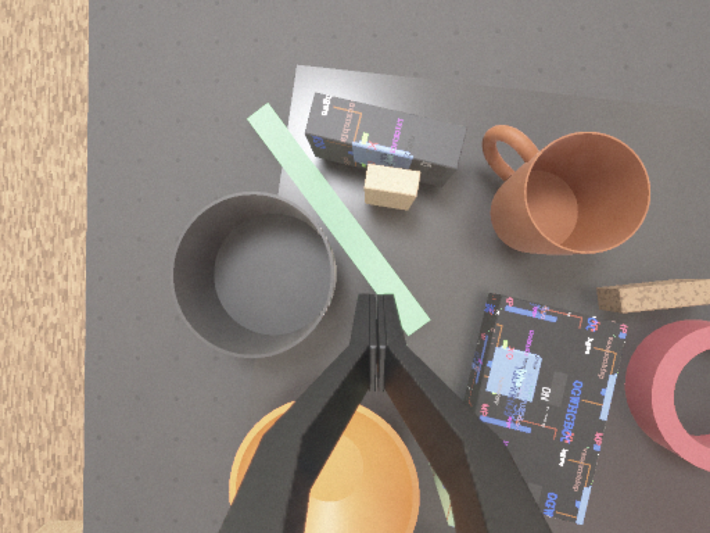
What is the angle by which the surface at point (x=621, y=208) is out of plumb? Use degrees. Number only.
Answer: 2
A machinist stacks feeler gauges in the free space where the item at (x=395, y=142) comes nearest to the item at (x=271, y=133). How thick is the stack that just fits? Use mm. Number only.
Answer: 5
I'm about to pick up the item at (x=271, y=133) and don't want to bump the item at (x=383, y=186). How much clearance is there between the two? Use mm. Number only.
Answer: 15
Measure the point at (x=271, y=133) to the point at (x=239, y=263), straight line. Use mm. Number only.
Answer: 111
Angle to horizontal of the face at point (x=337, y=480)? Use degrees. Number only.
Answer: 0
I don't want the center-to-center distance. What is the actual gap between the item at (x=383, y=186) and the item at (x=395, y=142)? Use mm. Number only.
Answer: 9
